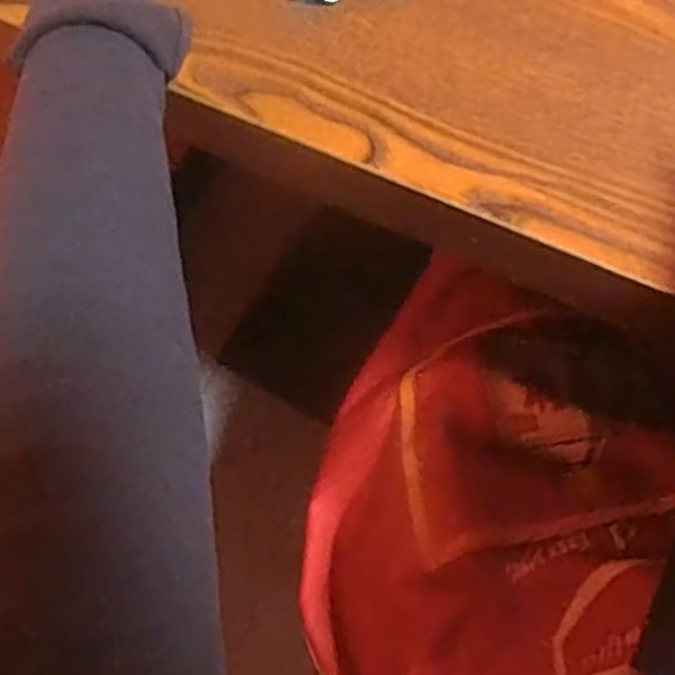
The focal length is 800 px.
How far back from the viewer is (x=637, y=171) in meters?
0.365

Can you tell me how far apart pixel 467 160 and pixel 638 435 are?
195mm

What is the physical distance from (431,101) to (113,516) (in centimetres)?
24.3

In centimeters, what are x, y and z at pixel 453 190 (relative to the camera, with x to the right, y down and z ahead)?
(5.1, -6.6, 35.3)

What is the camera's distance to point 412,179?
353 millimetres

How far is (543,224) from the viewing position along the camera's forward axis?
1.147ft

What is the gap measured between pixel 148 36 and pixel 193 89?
0.143 feet

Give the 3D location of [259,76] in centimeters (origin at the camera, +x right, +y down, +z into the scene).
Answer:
(-3.8, -12.7, 37.3)

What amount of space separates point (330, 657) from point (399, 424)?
0.151 metres

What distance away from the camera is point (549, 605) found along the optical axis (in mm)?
402

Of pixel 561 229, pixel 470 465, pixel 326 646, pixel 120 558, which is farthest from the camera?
pixel 326 646

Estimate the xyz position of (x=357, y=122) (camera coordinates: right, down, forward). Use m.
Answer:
(0.009, -0.102, 0.365)

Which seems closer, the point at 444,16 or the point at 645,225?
the point at 645,225

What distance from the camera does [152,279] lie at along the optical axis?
0.927ft

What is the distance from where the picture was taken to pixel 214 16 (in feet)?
1.265

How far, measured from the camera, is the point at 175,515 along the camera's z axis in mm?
238

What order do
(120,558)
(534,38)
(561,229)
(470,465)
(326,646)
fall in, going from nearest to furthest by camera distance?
(120,558), (561,229), (534,38), (470,465), (326,646)

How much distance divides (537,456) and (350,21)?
0.263 m

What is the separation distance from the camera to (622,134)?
1.228ft

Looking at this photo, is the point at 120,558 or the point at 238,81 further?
the point at 238,81

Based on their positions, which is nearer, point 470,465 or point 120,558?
point 120,558

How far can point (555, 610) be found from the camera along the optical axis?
0.399 meters

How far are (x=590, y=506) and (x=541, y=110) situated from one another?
0.685 feet
